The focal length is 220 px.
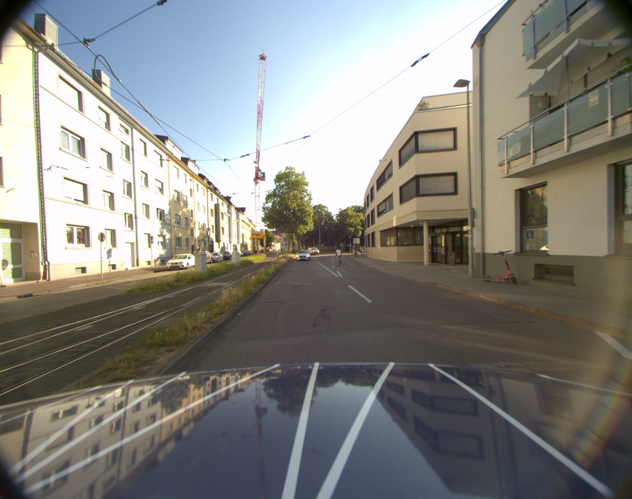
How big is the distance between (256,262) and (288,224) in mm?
16774

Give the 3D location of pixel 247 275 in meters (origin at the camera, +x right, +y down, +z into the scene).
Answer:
(-4.68, 1.57, 14.83)

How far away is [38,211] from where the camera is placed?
12.2 metres

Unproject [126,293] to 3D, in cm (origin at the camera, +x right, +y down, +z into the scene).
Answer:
(-738, 161, 858)

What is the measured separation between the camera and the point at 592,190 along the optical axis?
5.94 m

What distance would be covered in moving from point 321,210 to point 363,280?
64834 millimetres

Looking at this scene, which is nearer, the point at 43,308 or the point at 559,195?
the point at 559,195

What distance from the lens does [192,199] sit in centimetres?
3429

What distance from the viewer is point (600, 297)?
5712 mm

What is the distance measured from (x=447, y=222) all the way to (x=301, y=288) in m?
16.2

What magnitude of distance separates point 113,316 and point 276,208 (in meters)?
35.6

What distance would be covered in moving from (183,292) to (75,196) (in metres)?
12.7

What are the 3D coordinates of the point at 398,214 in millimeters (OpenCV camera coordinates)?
(6877, -3158, 18821)

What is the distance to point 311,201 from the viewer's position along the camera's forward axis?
4752 cm

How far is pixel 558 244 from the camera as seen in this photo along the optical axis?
6.78 m

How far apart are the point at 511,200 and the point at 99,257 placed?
24.4 meters

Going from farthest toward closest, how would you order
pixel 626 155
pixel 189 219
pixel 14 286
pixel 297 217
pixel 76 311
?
pixel 297 217
pixel 189 219
pixel 14 286
pixel 76 311
pixel 626 155

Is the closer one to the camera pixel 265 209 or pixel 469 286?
pixel 469 286

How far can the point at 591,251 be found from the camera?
6.02m

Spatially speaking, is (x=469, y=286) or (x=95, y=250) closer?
(x=469, y=286)

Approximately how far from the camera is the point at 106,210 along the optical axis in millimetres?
16874

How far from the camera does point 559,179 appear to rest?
22.0 feet

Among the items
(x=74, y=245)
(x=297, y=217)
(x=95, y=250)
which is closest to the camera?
(x=74, y=245)
